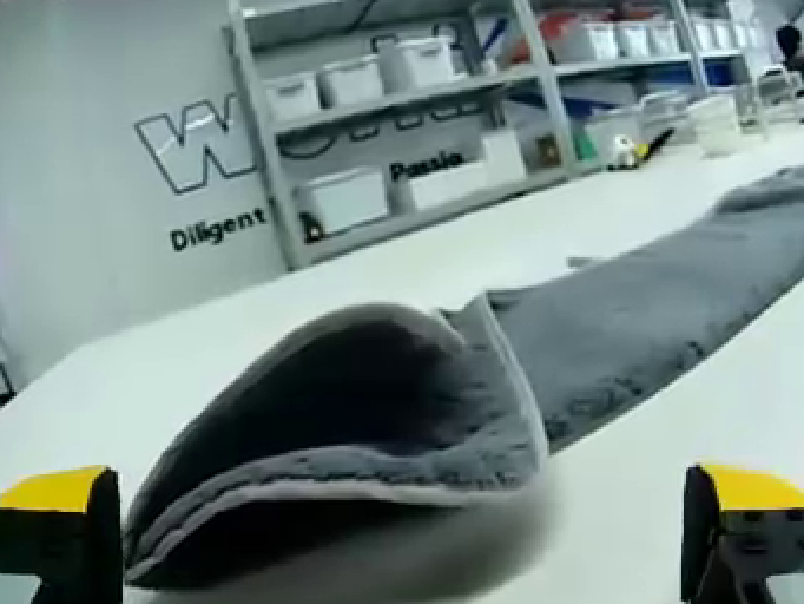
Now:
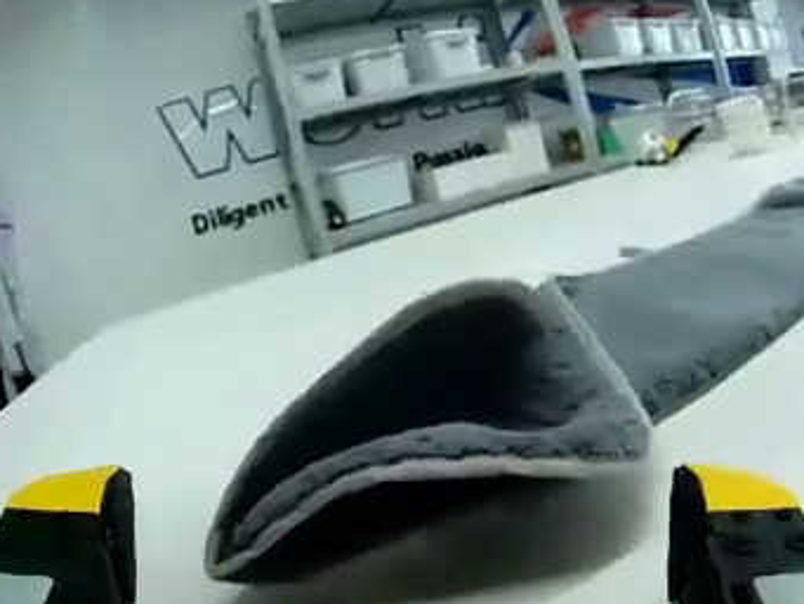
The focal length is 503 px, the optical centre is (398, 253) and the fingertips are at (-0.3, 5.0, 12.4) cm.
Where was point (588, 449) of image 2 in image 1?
[454, 477]
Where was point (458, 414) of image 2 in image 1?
[346, 435]
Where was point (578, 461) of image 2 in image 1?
[445, 488]
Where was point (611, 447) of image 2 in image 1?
[483, 475]
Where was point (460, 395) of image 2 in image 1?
[352, 416]
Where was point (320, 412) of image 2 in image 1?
[218, 429]
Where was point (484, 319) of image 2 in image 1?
[368, 345]
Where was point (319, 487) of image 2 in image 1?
[207, 502]
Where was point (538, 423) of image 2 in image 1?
[431, 445]
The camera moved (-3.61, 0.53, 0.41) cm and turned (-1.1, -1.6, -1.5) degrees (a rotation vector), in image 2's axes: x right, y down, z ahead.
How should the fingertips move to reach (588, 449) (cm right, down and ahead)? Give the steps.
In image 1: (454, 477)
Lens distortion: too large to triangulate
Depth by eye ≈ 13.3 cm
Right of the camera ≈ 5.6 cm
Down from the camera ≈ 5.8 cm
Offset = (right, down, depth) - fingertips = (5.6, 5.8, 13.3) - (-0.3, 5.0, 12.4) = (5.9, 0.8, 0.9) cm
Between the fingers? no
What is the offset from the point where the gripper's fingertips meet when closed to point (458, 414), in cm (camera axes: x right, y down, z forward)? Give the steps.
In image 1: (346, 435)
Lens distortion: small
Without the rotation = (346, 435) rotated by (1.1, 1.6, 1.5) degrees = (356, 422)
Shift in x = 356 - 458 = -102 px
Pixels from centre = 356 - 398 = -42 px
Depth = (focal length × move right - pixels from centre × move ahead) / shift = (503 × (-3.61) - (-42) × 0.41) / (-102) = (-1815.83 - (-17.22)) / (-102) = -1798.61 / (-102) = 17.6 cm
Right of the camera ≈ 2.2 cm
Down from the camera ≈ 5.8 cm
Offset = (right, down, depth) - fingertips = (2.2, 5.8, 17.6) - (-0.3, 5.0, 12.4) = (2.5, 0.8, 5.2) cm
Between the fingers? no
